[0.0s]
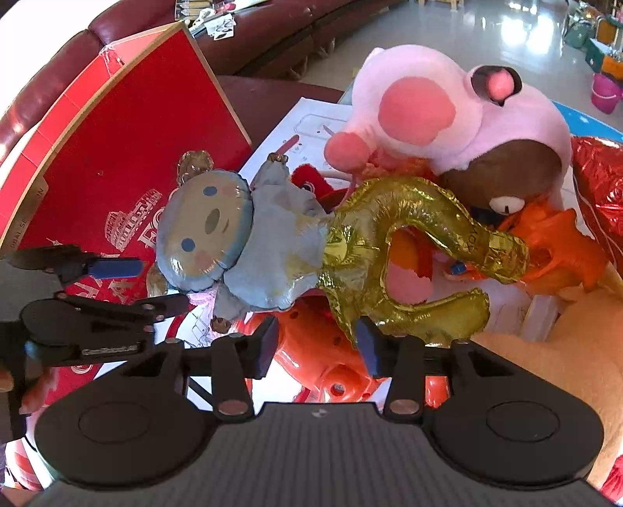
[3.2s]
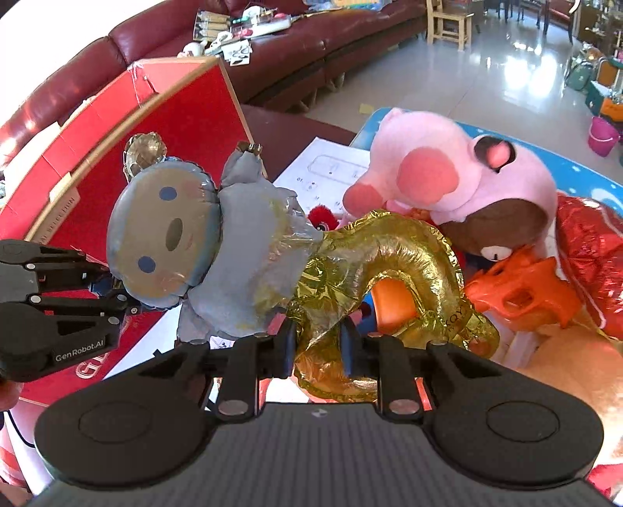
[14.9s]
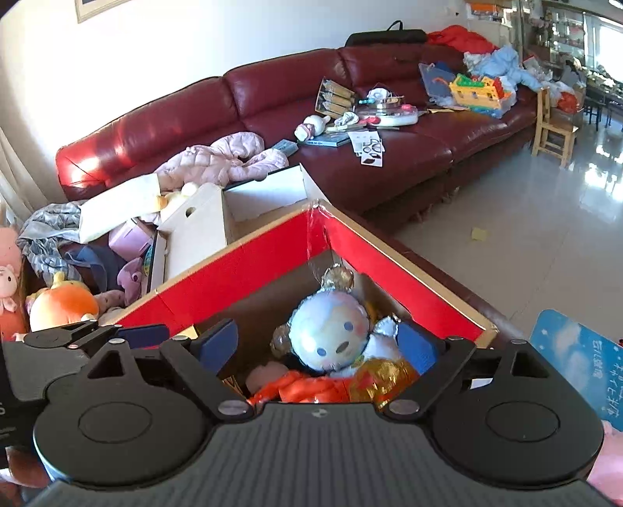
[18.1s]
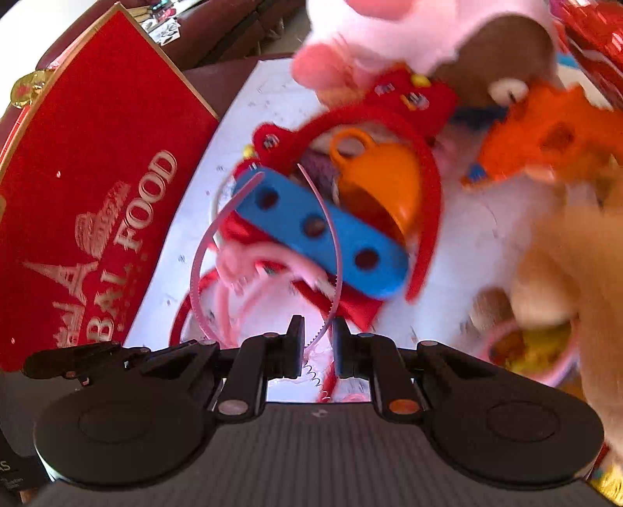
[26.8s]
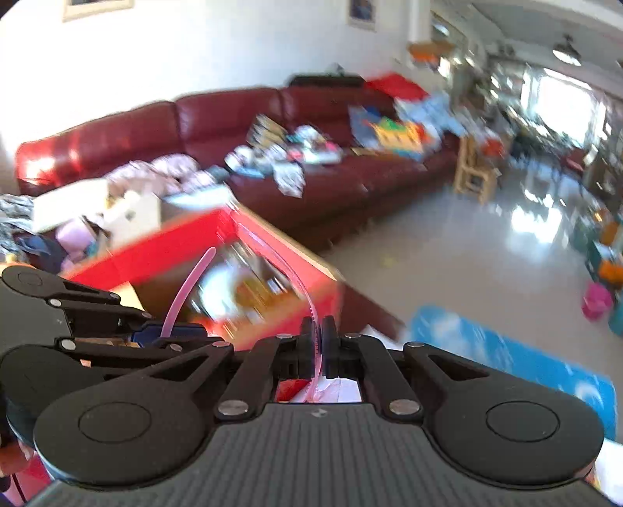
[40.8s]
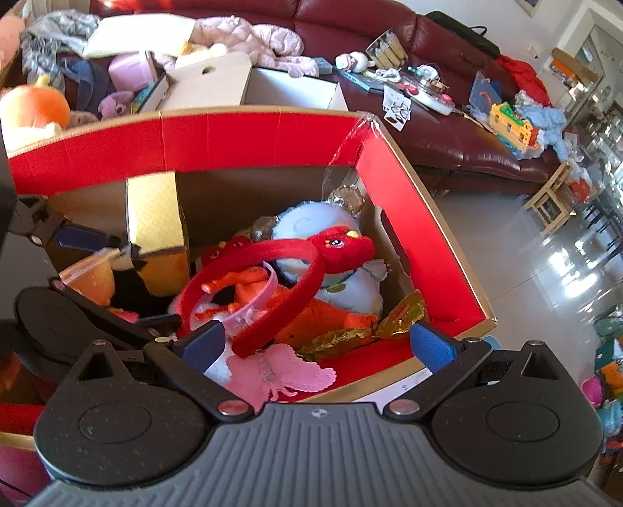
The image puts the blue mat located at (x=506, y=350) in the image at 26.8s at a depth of fifty-one centimetres.
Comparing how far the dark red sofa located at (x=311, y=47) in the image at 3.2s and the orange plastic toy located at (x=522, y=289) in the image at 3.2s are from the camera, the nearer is the orange plastic toy.
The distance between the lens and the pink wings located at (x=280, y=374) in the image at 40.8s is seventeen centimetres.
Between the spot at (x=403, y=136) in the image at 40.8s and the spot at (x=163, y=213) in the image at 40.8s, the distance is ninety-nine centimetres.
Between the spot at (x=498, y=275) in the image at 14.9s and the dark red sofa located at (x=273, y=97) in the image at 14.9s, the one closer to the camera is the spot at (x=498, y=275) in the image at 14.9s.
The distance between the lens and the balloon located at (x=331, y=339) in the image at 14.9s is thirty-two centimetres.
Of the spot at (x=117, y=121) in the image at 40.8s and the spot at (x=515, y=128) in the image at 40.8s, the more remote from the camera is the spot at (x=515, y=128) in the image at 40.8s.
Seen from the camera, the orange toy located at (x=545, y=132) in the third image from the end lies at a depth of fourteen centimetres.
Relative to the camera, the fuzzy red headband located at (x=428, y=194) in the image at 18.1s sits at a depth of sixteen centimetres.
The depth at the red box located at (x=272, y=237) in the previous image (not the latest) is forty-three centimetres.
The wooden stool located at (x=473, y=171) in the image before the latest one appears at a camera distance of two hundred twenty-six centimetres.
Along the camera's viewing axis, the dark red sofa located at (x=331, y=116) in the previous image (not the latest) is one hundred ninety-five centimetres out.
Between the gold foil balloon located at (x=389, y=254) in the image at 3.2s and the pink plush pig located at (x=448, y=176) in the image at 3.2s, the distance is seven centimetres.
